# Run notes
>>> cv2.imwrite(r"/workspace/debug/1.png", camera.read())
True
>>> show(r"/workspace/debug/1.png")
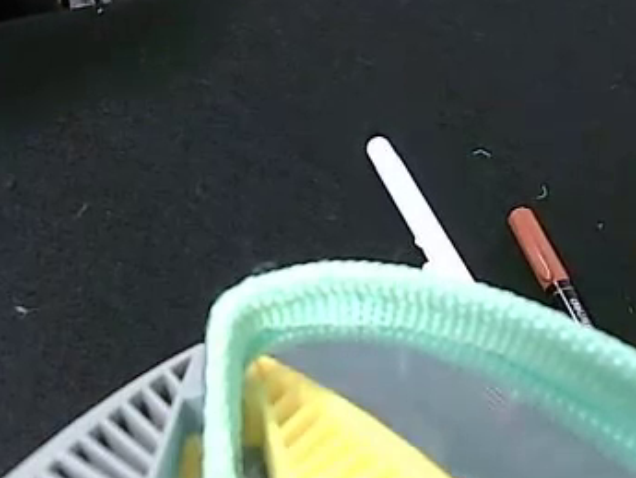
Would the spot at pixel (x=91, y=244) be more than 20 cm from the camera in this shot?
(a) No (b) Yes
b
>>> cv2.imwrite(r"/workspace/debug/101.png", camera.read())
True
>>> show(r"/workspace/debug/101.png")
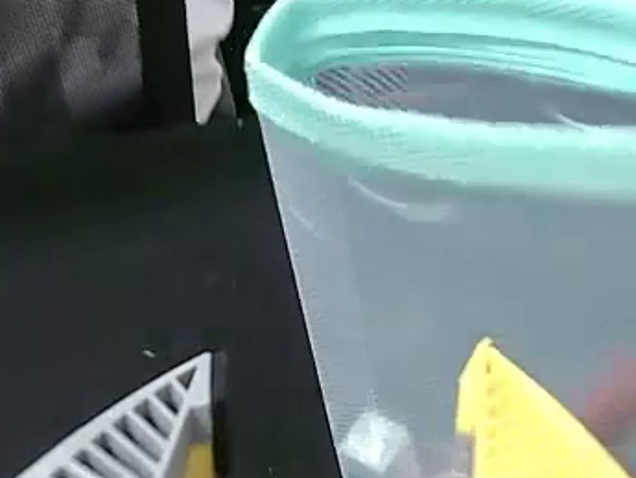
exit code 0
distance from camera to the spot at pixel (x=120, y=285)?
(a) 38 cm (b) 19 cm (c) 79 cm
a
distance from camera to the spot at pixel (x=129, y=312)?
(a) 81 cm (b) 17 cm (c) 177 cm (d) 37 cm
d
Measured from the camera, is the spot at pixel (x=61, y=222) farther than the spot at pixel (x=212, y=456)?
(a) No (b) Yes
b
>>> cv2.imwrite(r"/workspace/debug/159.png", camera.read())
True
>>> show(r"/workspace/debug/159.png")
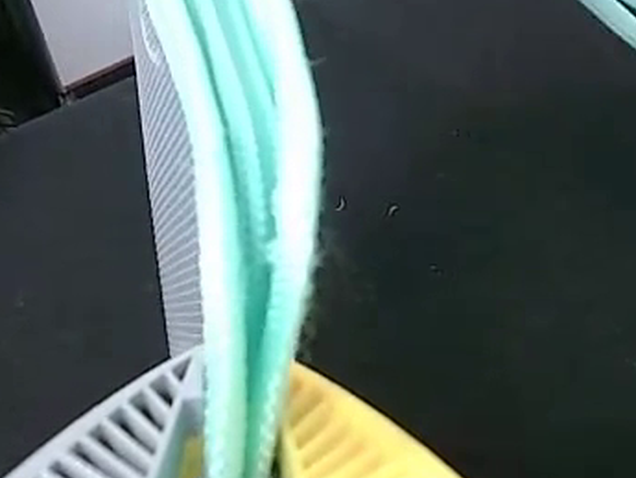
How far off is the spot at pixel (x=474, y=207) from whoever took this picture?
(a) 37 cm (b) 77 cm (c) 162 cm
a
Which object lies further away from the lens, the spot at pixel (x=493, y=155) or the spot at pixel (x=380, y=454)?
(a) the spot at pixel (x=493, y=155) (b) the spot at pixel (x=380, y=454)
a
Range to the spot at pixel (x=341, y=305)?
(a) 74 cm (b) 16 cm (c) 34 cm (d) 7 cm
c
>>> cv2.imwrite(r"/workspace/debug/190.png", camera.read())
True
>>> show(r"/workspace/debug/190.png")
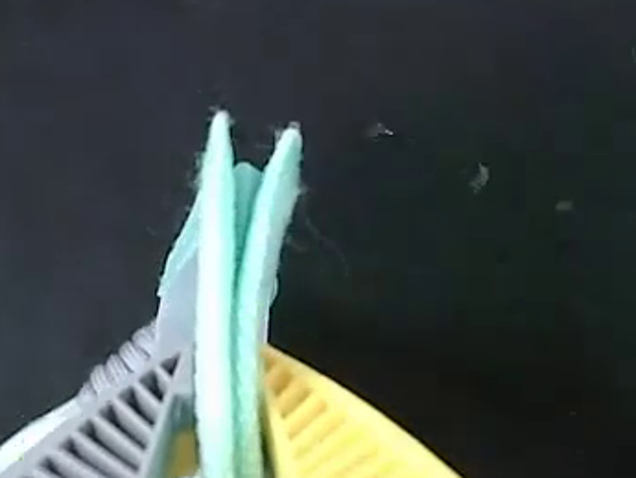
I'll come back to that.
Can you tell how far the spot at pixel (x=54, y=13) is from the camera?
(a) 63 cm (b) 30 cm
b
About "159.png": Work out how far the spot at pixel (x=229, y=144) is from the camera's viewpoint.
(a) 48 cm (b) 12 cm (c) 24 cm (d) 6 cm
b
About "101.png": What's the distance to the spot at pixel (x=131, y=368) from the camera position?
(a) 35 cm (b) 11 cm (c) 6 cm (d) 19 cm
a
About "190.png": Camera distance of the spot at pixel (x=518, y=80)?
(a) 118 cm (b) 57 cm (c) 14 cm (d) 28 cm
d
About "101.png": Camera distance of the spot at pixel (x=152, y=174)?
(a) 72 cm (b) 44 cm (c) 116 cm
b
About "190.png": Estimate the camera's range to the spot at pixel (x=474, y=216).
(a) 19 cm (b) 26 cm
b
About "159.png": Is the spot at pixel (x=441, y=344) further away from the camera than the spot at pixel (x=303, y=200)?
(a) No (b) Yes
b
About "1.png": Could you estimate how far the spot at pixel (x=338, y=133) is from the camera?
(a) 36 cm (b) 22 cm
a
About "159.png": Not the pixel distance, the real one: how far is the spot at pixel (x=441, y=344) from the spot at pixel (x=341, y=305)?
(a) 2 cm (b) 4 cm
b
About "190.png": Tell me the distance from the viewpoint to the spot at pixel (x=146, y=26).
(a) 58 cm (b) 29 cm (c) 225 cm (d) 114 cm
b
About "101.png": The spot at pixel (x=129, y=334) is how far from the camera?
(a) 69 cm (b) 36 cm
b
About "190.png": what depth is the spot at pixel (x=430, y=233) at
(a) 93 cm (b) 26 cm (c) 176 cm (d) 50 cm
b
